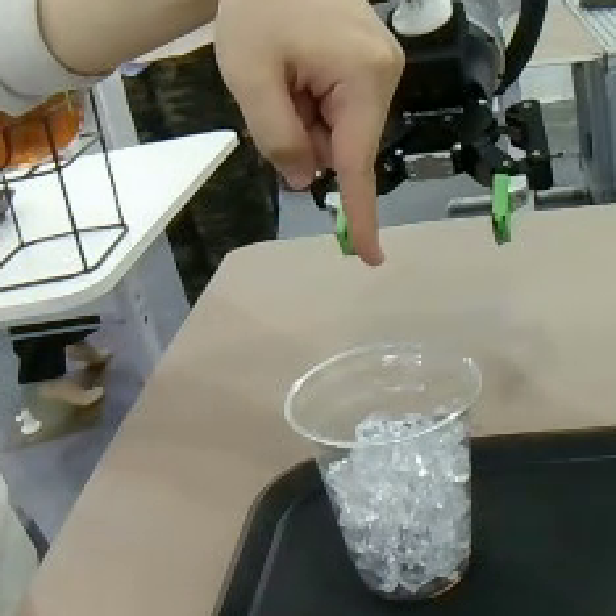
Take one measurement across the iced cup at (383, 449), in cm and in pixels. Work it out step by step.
Physical size ≈ 12.5 cm
Endpoints: (383, 346), (383, 596)
Apparent size = 596 - 346 = 250 px
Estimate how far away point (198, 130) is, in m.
2.180
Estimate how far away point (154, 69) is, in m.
2.091
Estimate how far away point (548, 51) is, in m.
2.210
